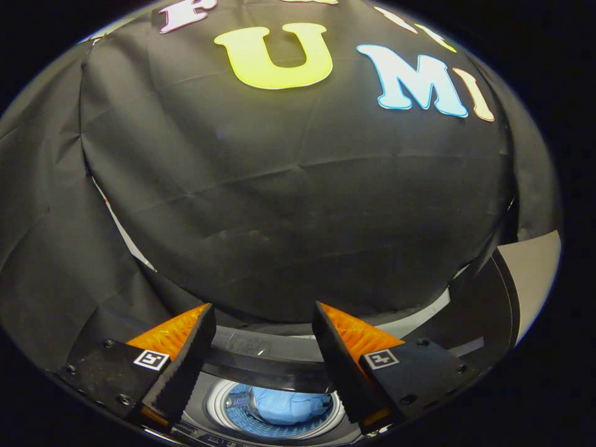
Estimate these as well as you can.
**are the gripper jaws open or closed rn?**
Open

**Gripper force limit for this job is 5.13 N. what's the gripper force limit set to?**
5.13 N

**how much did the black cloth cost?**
Can't tell the cloth's price from a photo.

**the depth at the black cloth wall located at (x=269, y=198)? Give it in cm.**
about 60.2 centimetres

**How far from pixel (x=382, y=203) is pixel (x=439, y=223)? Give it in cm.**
about 29.0 centimetres

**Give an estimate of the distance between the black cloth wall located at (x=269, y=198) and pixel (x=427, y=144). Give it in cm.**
about 56.4 centimetres

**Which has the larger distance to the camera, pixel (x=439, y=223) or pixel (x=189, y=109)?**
pixel (x=439, y=223)

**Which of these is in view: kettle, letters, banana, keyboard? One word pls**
Letters

